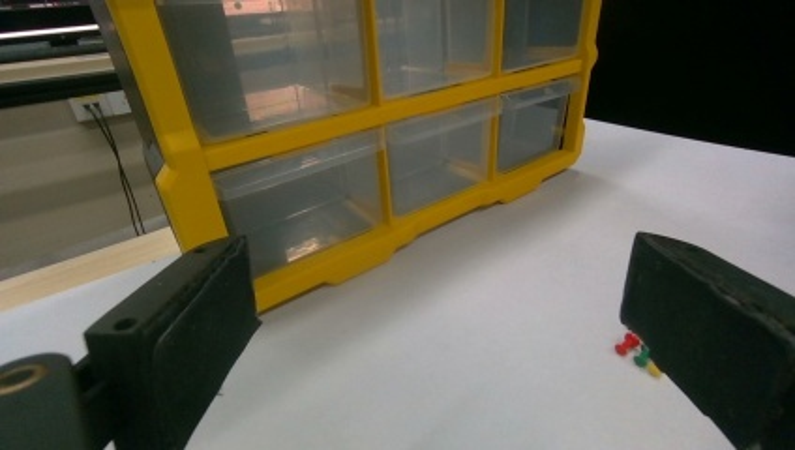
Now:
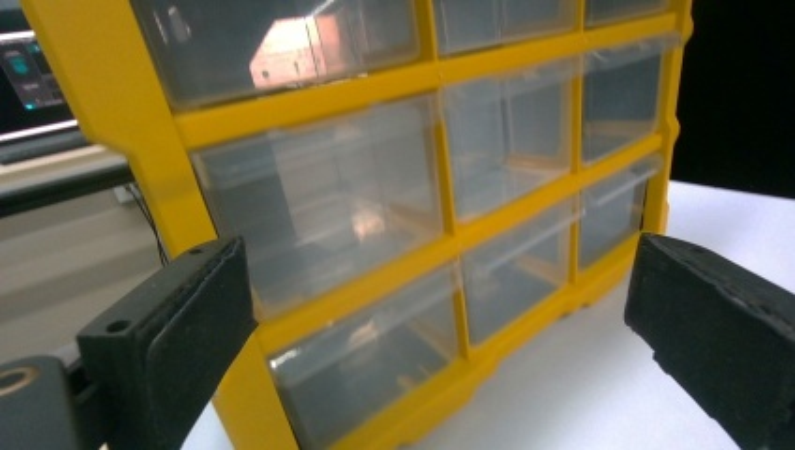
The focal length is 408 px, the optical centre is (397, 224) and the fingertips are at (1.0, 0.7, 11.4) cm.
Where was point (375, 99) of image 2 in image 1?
out of view
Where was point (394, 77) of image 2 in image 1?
out of view
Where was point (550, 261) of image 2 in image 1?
[474, 163]
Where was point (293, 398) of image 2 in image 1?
[229, 209]
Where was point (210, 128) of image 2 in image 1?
out of view
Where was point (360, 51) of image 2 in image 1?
out of view
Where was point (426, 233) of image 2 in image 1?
[356, 103]
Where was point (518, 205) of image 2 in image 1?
[440, 94]
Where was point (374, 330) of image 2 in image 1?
[305, 170]
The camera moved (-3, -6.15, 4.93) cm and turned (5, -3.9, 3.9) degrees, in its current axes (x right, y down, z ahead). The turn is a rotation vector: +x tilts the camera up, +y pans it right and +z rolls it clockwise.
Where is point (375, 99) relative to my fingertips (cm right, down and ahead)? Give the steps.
Same point in image 1: out of view, so can't triangulate
Estimated depth ≈ 18.1 cm
Right of the camera = (x − centre x) × depth / focal length = (375 − 397) × 18.1 / 408 = -1.0 cm
Down from the camera = (y − centre y) × depth / focal length = (99 − 224) × 18.1 / 408 = -5.5 cm
From the fingertips = (right, down, depth) − fingertips = (-1.0, -5.5, 18.1) − (1.0, 0.7, 11.4) = (-2.0, -6.2, 6.7) cm
Would closing now pinch that exact spot? no
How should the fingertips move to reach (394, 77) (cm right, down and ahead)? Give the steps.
Same point in image 1: out of view, so can't triangulate
Estimated depth ≈ 18.4 cm
Right of the camera = (x − centre x) × depth / focal length = (394 − 397) × 18.4 / 408 = -0.1 cm
Down from the camera = (y − centre y) × depth / focal length = (77 − 224) × 18.4 / 408 = -6.6 cm
From the fingertips = (right, down, depth) − fingertips = (-0.1, -6.6, 18.4) − (1.0, 0.7, 11.4) = (-1.1, -7.3, 7.0) cm
Would closing now pinch that exact spot? no
